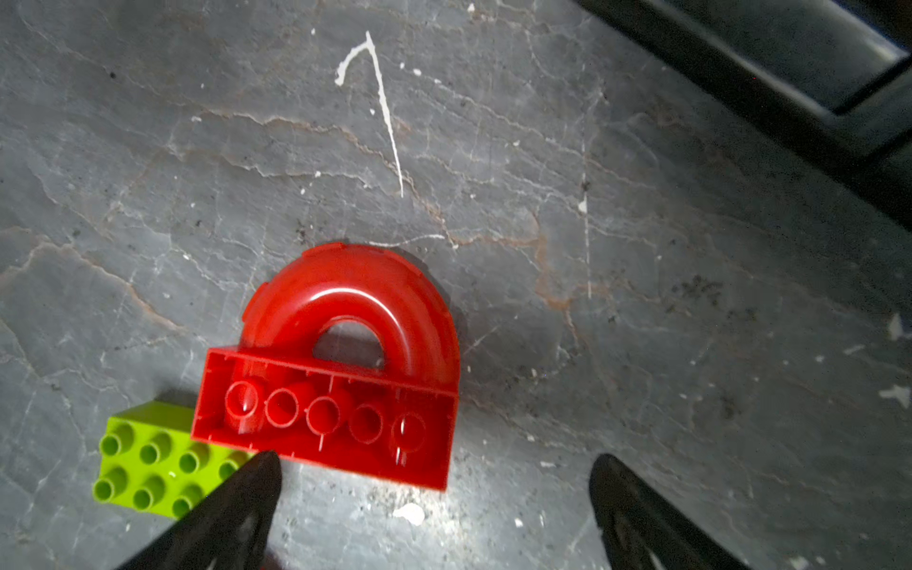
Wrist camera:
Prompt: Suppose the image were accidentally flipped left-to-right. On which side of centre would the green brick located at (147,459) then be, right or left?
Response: Right

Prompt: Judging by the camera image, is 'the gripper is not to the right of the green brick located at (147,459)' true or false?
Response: False

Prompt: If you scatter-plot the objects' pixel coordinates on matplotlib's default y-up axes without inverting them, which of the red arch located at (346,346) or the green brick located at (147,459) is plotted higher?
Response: The green brick

